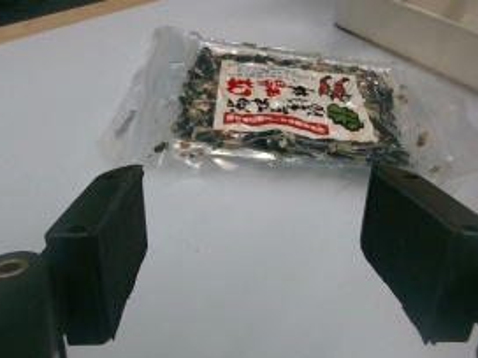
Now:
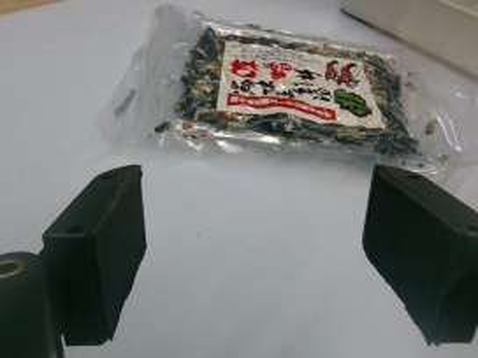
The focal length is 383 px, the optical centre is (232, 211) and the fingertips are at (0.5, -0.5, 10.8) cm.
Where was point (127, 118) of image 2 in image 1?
[127, 139]
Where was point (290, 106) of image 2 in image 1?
[284, 122]
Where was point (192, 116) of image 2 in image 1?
[190, 135]
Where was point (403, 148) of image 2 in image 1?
[394, 160]
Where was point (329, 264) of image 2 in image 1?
[324, 274]
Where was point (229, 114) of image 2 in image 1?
[225, 133]
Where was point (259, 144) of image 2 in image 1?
[254, 161]
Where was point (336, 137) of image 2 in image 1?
[329, 152]
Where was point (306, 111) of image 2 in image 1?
[300, 127]
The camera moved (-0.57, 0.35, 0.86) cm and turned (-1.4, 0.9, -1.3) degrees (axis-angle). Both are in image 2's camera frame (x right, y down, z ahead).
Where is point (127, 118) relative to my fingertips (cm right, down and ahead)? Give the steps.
In image 1: (127, 139)
Lens distortion: small
Without the rotation = (127, 139) rotated by (1.4, -0.9, 1.3) degrees = (122, 126)
Shift in y = 126 - 118 = 8 px, too small to triangulate
Depth ≈ 26.6 cm
Right of the camera = (x - centre x) · depth / focal length = (127 - 232) · 26.6 / 383 = -7.3 cm
Down from the camera = (y - centre y) · depth / focal length = (118 - 211) · 26.6 / 383 = -6.5 cm
Offset = (right, down, depth) - fingertips = (-7.3, -6.5, 26.6) - (0.5, -0.5, 10.8) = (-7.8, -6.0, 15.8) cm
Between the fingers? no
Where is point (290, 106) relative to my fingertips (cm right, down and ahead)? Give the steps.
In image 1: (284, 122)
Lens distortion: small
Without the rotation = (284, 122) rotated by (1.4, -0.9, 1.3) degrees = (280, 113)
Shift in x = 280 - 290 = -10 px
Pixels from centre = 280 - 232 = 48 px
Depth = (focal length · move right - pixels from centre · move ahead) / shift = (383 · (-0.57) - 48 · 0.86) / (-10) = (-218.31 - 41.28) / (-10) = -259.59 / (-10) = 26.0 cm
Right of the camera = (x - centre x) · depth / focal length = (290 - 232) · 26.0 / 383 = 3.9 cm
Down from the camera = (y - centre y) · depth / focal length = (106 - 211) · 26.0 / 383 = -7.1 cm
Offset = (right, down, depth) - fingertips = (3.9, -7.1, 26.0) - (0.5, -0.5, 10.8) = (3.4, -6.6, 15.2) cm
Between the fingers? no
